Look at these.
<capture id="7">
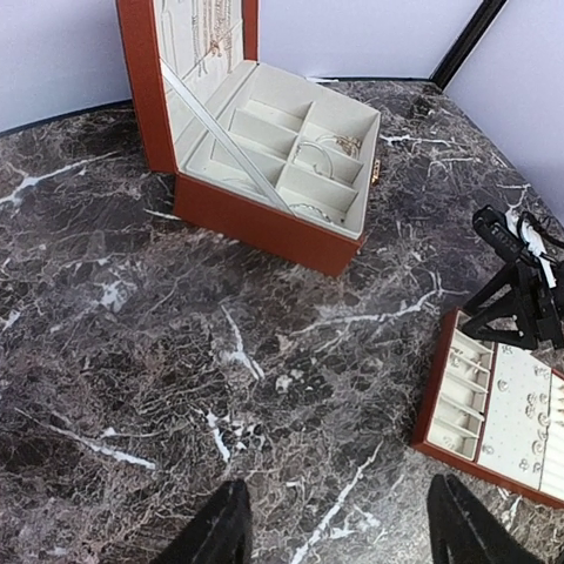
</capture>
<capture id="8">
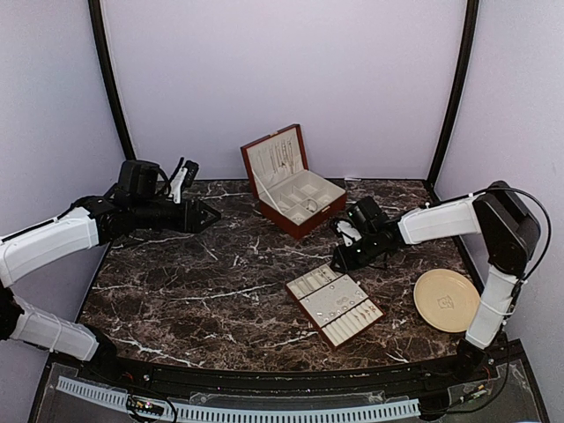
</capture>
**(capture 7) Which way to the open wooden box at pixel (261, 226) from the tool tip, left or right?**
left

